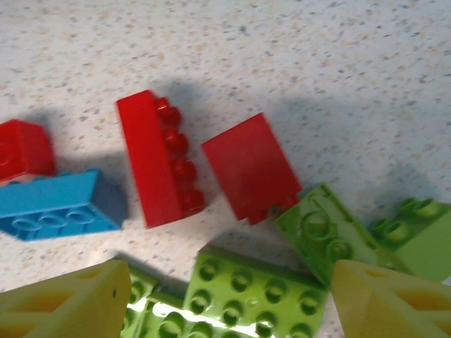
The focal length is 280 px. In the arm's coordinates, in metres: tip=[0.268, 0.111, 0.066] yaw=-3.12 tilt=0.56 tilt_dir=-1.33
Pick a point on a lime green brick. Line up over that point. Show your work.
Lime green brick: pixel (320, 228)
Going straight down, the gripper lands at: (244, 244)
Gap right in the image ≈ 0.037 m
Gap up in the image ≈ 0.010 m
Image right, in the arm's axes = (cos(yaw), sin(yaw)) = (cos(-3.12), sin(-3.12)) = (-1.000, -0.022)
Image up, in the arm's axes = (-sin(yaw), cos(yaw)) = (0.022, -1.000)
Move = gap right · image right + gap up · image up = 0.037 · (-1.000, -0.022) + 0.010 · (0.022, -1.000) = (-0.037, -0.011) m
New position = tip + move = (0.268, 0.111) + (-0.037, -0.011) = (0.231, 0.100) m
Distance to move = √((-0.037)² + (-0.011)²) = 0.039 m
Lined up already (within 0.02 m)? 0.039 ≥ 0.02, so no
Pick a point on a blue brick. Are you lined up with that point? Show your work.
Blue brick: pixel (68, 204)
Going straight down, the gripper lands at: (244, 244)
Gap right in the image ≈ -0.081 m
Gap up in the image ≈ 0.023 m
Image right, in the arm's axes = (cos(yaw), sin(yaw)) = (cos(-3.12), sin(-3.12)) = (-1.000, -0.022)
Image up, in the arm's axes = (-sin(yaw), cos(yaw)) = (0.022, -1.000)
Move = gap right · image right + gap up · image up = -0.081 · (-1.000, -0.022) + 0.023 · (0.022, -1.000) = (0.082, -0.021) m
New position = tip + move = (0.268, 0.111) + (0.082, -0.021) = (0.350, 0.090) m
Distance to move = √(0.082² + (-0.021)²) = 0.085 m
Lined up (within 0.02 m)? 0.085 ≥ 0.02, so no
